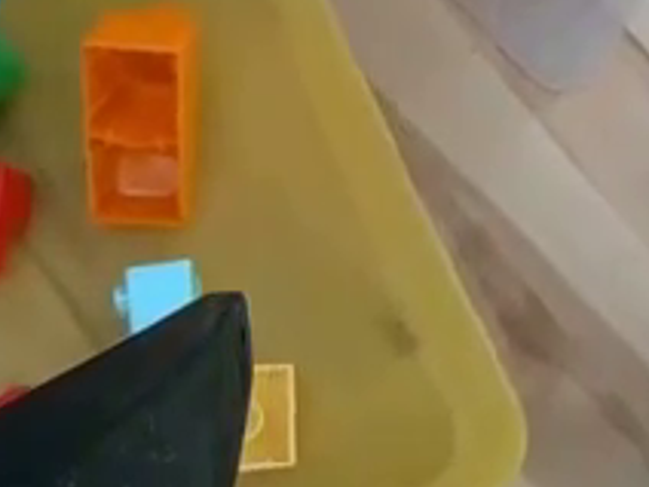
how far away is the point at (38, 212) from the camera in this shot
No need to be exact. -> 36 cm
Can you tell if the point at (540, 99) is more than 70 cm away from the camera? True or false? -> false
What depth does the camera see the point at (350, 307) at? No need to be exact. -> 36 cm
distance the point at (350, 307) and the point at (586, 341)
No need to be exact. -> 8 cm
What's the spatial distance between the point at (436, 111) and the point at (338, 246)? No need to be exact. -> 6 cm
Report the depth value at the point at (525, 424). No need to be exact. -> 35 cm
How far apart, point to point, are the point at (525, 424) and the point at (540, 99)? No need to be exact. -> 12 cm
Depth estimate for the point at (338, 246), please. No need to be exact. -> 36 cm
